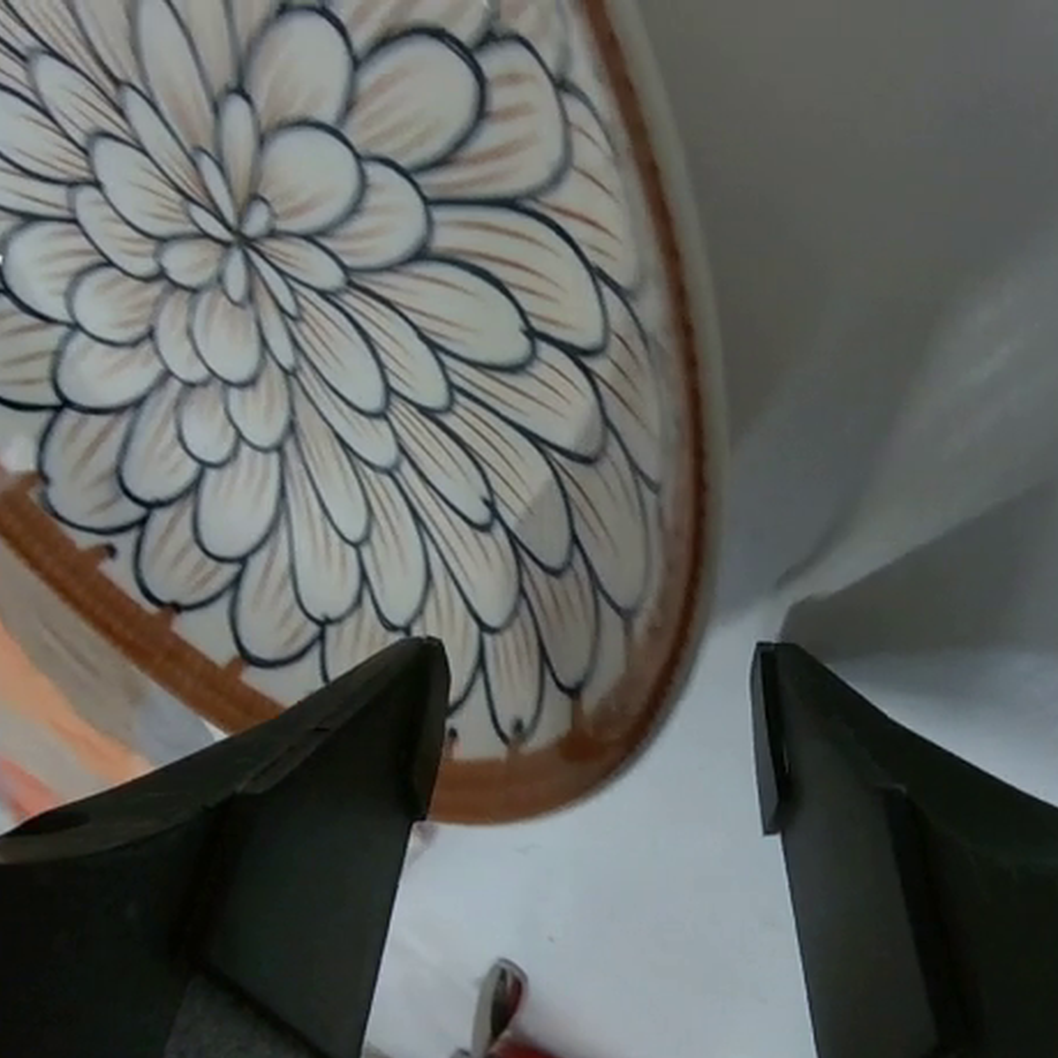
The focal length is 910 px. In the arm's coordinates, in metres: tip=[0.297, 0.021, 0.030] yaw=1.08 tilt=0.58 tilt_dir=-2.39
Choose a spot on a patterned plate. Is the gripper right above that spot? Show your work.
Patterned plate: pixel (284, 321)
Where the gripper would land: (595, 662)
Error right in the picture: about -0.074 m
Error up in the picture: about 0.037 m
Picture right, in the arm's axes = (cos(yaw), sin(yaw)) = (cos(1.08), sin(1.08)) = (0.471, 0.882)
Picture up, in the arm's axes = (-sin(yaw), cos(yaw)) = (-0.882, 0.471)
Move = error right * picture right + error up * picture up = -0.074 * (0.471, 0.882) + 0.037 * (-0.882, 0.471) = (-0.067, -0.048) m
Target = tip + move = (0.297, 0.021) + (-0.067, -0.048) = (0.230, -0.027) m
Distance to move = sqrt((-0.067)^2 + (-0.048)^2) = 0.082 m
Lined up (within 0.02 m)? 0.082 >= 0.02, so no
